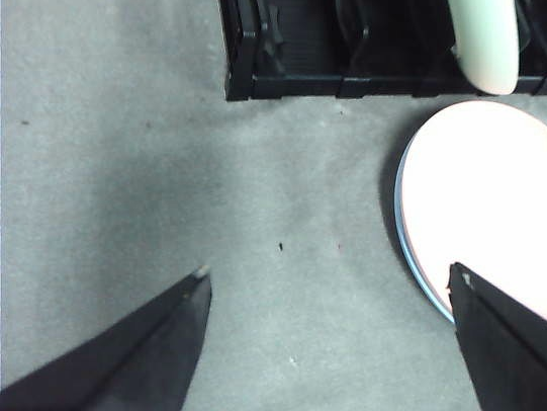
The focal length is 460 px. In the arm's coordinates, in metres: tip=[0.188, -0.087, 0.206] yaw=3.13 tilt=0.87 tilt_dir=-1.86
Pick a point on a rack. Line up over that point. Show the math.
Rack: at (329, 30)
Where the gripper would land: (240, 351)
Gap right in the picture ≈ 0.050 m
Gap up in the picture ≈ 0.251 m
Picture right, in the arm's axes = (cos(yaw), sin(yaw)) = (cos(3.13), sin(3.13)) = (-1.000, 0.012)
Picture up, in the arm's axes = (-sin(yaw), cos(yaw)) = (-0.012, -1.000)
Move = gap right × picture right + gap up × picture up = 0.050 × (-1.000, 0.012) + 0.251 × (-0.012, -1.000) = (-0.053, -0.250) m
New position = tip + move = (0.188, -0.087) + (-0.053, -0.250) = (0.135, -0.337) m
Length of the move = √((-0.053)² + (-0.250)²) = 0.256 m
Lined up to begin with (within 0.02 m)? 0.256 ≥ 0.02, so no
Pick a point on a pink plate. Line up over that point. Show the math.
Pink plate: at (497, 197)
Where the gripper would land: (240, 351)
Gap right in the picture ≈ 0.208 m
Gap up in the picture ≈ 0.126 m
Picture right, in the arm's axes = (cos(yaw), sin(yaw)) = (cos(3.13), sin(3.13)) = (-1.000, 0.012)
Picture up, in the arm's axes = (-sin(yaw), cos(yaw)) = (-0.012, -1.000)
Move = gap right × picture right + gap up × picture up = 0.208 × (-1.000, 0.012) + 0.126 × (-0.012, -1.000) = (-0.210, -0.124) m
New position = tip + move = (0.188, -0.087) + (-0.210, -0.124) = (-0.022, -0.211) m
Length of the move = √((-0.210)² + (-0.124)²) = 0.244 m
Lined up to begin with (within 0.02 m)? 0.244 ≥ 0.02, so no
